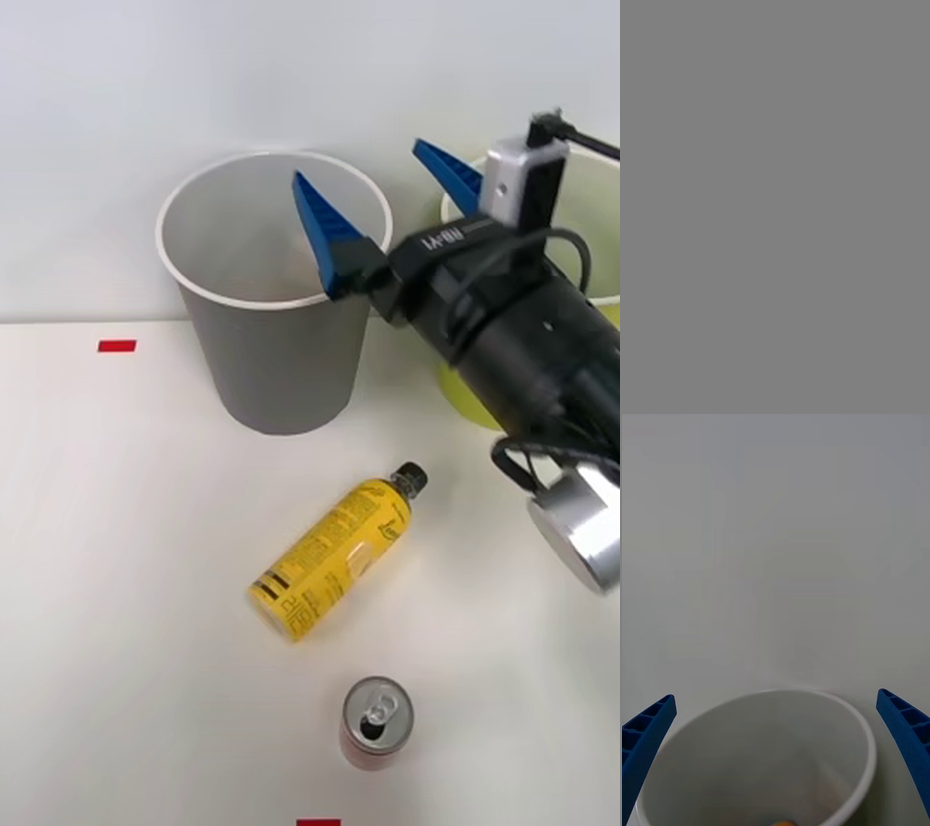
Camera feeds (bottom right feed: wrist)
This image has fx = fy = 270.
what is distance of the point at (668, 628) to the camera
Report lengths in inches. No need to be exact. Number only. 17
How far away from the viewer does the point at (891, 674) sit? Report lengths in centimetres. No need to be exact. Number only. 26
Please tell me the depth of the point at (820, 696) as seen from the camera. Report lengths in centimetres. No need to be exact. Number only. 30
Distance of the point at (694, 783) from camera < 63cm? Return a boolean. True
